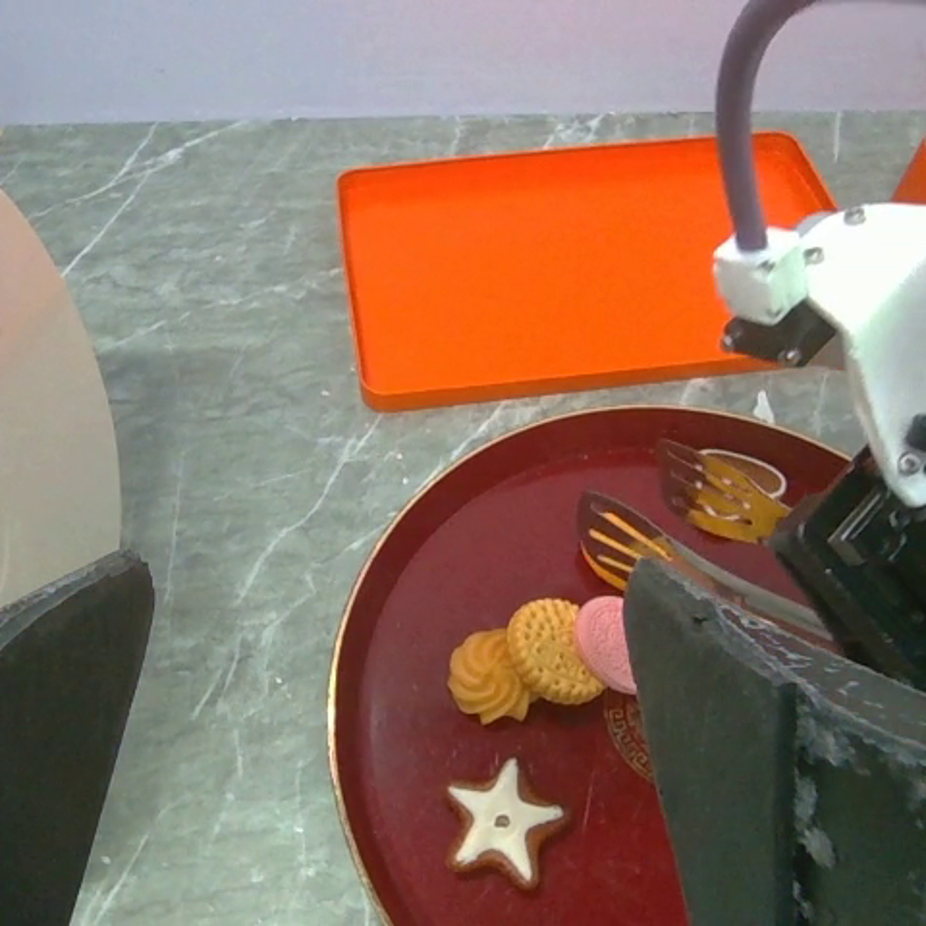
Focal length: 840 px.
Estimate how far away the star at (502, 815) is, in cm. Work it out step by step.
Physical span: about 3.9 cm
Edge pixels: (489, 865), (517, 763)
Span in the image = sqrt((517 - 489)^2 + (865 - 763)^2) = 106 px
Depth = focal length * physical span / span in the image = 840 * 3.9 / 106 = 30.9 cm
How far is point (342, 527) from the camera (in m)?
0.42
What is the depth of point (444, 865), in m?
0.32
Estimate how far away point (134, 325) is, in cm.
49.9
